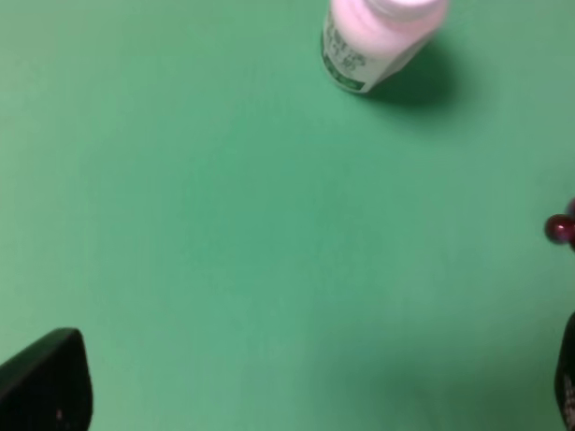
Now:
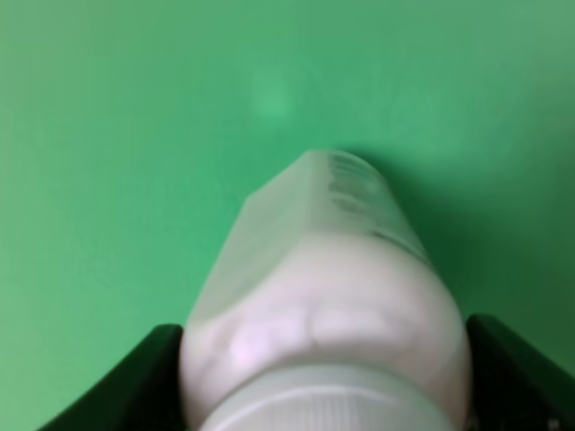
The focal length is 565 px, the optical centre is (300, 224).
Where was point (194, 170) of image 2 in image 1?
[273, 37]
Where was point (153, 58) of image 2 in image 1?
out of view
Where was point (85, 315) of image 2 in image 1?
[190, 134]
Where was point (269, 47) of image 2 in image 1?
out of view
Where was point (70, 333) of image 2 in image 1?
[178, 147]
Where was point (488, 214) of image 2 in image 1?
[458, 78]
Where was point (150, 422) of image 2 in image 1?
on the gripper
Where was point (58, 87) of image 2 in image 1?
out of view
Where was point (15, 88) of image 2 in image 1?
out of view
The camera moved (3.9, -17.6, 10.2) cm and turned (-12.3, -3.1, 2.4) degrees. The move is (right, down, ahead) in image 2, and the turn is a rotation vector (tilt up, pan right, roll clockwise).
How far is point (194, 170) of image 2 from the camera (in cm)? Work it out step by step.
In image 1: (273, 37)
Lens distortion: small
With the camera's turn undone = (273, 37) rotated by (12.3, 3.1, -2.4) degrees = (291, -109)
Parallax in y = -109 - 170 = -279 px
Pixels from centre = -109 - 224 = -333 px
Depth = (focal length · move down - pixels from centre · move ahead) / parallax = (565 · (-17.6) - (-333) · 10.2) / (-279) = (-9944 - (-3396.6)) / (-279) = -6547.4 / (-279) = 23.5 cm
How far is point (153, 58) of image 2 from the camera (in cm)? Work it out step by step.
In image 1: out of view, so can't triangulate
Estimated depth ≈ 22.2 cm
